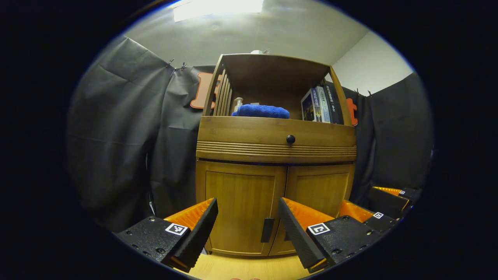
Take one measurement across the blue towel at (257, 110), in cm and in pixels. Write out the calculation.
Real size ≈ 16.8 cm
Edges: (238, 110), (289, 112)
Size in the image = √((289 - 238)² + (112 - 110)²) = 51 px
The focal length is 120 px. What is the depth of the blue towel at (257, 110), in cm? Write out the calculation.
Distance = focal length · real size / size in the image = 120 · 16.8 / 51 = 39.5 cm
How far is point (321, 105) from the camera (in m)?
0.463
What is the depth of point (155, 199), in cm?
48.6
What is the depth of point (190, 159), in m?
0.681
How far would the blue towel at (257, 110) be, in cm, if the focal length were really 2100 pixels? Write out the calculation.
Distance = focal length · real size / size in the image = 2100 · 16.8 / 51 = 691.8 cm
